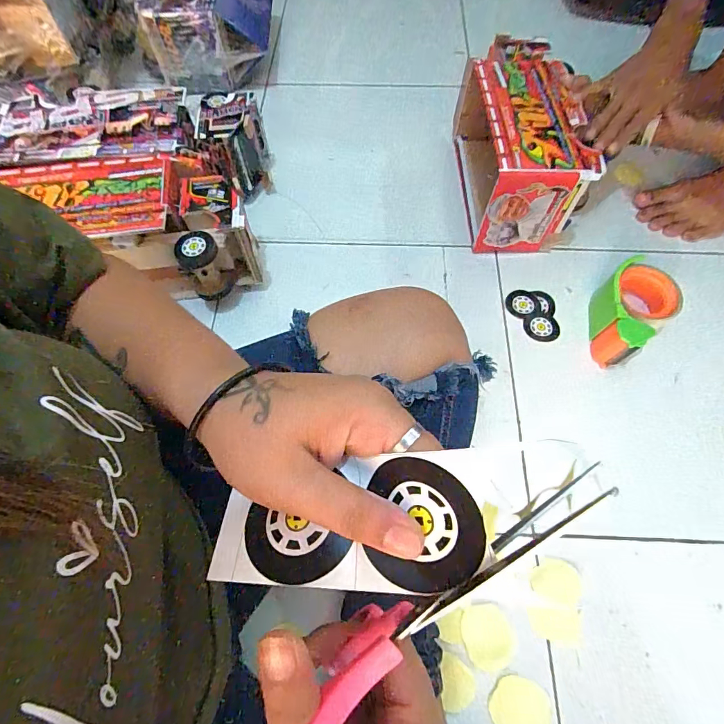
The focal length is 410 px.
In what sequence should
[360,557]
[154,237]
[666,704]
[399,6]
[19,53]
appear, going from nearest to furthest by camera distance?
[360,557] → [666,704] → [154,237] → [19,53] → [399,6]

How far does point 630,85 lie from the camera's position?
1.786 feet

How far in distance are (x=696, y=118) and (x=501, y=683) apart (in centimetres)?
73.5

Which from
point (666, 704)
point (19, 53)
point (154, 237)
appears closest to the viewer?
point (666, 704)

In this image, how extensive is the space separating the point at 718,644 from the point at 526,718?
0.20 meters

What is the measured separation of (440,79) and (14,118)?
795 millimetres

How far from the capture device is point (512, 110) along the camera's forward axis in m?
0.55

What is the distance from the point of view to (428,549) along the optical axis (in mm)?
147

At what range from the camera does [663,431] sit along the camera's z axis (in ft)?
1.62

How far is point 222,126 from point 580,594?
71.8 cm

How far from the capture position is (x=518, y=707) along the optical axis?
0.38 metres

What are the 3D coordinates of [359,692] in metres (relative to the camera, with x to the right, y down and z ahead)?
(-0.001, 0.112, 0.139)

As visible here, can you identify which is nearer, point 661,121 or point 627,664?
point 627,664

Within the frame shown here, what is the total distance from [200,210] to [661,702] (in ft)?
2.31

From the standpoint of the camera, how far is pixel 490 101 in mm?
563

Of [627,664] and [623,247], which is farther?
[623,247]

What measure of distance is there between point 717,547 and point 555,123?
1.773ft

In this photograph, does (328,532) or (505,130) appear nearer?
(328,532)

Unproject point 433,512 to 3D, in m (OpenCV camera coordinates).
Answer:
(0.026, 0.054, 0.147)

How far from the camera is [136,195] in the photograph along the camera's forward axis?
1.630 feet

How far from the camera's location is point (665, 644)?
39.9 centimetres

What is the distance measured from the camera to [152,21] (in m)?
0.69

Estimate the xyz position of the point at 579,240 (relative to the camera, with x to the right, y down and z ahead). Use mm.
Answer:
(337, -188, 634)
